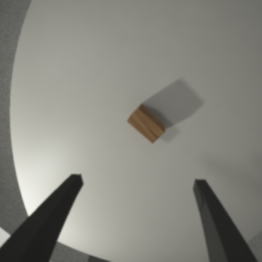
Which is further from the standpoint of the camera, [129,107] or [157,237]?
[157,237]

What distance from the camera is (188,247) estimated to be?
1.106 feet

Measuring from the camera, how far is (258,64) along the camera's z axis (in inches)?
6.28

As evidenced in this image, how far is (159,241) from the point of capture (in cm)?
33.7

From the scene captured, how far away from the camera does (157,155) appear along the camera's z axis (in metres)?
0.24

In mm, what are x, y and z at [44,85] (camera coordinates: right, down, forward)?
(-150, -76, 230)

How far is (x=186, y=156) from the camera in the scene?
233 mm

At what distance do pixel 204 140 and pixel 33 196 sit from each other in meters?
0.45

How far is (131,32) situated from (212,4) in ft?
0.41

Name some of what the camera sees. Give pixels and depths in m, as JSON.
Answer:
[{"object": "block", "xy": [146, 123], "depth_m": 0.193}]

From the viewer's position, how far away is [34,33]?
199 millimetres

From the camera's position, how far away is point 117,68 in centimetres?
20.3

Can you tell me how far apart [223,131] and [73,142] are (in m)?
0.25

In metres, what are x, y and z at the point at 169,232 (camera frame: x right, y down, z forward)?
(0.089, 0.251, 0.315)

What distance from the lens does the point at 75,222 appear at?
358 mm

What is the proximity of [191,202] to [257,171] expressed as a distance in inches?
5.81

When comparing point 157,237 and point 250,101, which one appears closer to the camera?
point 250,101

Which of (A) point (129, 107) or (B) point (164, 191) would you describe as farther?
(B) point (164, 191)
